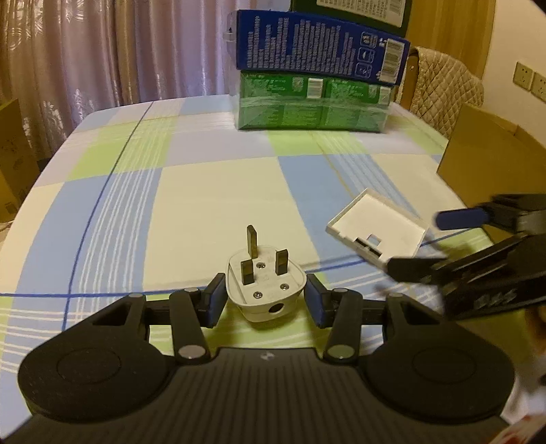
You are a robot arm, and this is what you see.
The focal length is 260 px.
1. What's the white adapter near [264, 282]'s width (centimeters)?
around 4.8 cm
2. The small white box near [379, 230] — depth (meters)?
around 0.241 m
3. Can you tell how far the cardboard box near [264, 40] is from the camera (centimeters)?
around 28.1 cm
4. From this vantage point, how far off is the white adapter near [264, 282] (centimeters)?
around 14.3 cm
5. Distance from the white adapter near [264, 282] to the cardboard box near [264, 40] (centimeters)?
around 30.5 cm
